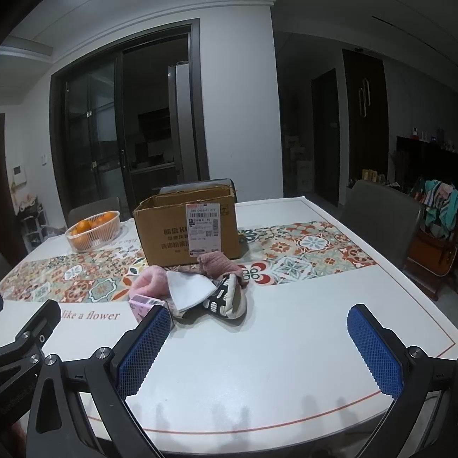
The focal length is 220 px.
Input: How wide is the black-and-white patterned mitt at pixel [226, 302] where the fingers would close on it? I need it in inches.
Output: approximately 2.3 inches
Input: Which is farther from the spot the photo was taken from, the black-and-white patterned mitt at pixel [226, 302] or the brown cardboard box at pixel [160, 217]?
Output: the brown cardboard box
